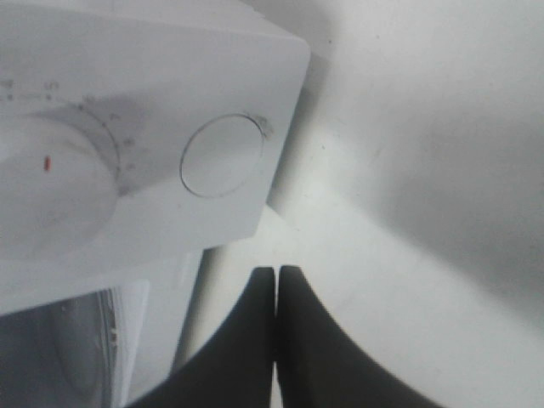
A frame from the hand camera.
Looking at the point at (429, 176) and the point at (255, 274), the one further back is the point at (429, 176).
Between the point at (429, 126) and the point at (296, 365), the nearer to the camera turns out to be the point at (296, 365).
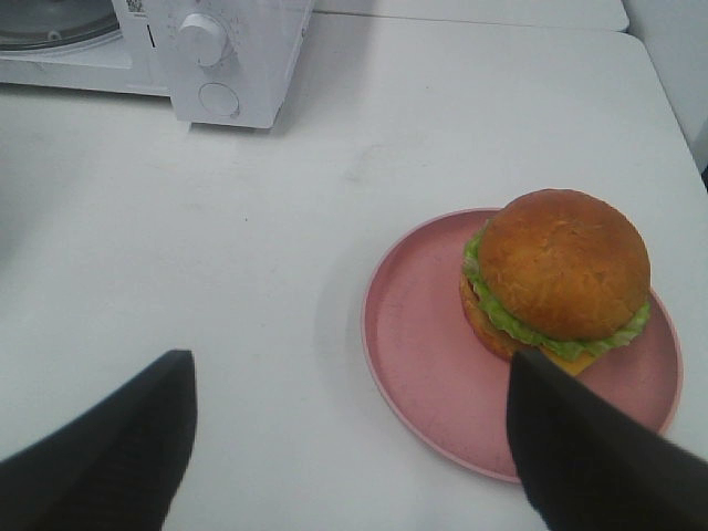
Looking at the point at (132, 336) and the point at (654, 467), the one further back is the point at (132, 336).
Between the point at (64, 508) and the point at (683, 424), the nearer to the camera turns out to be the point at (64, 508).
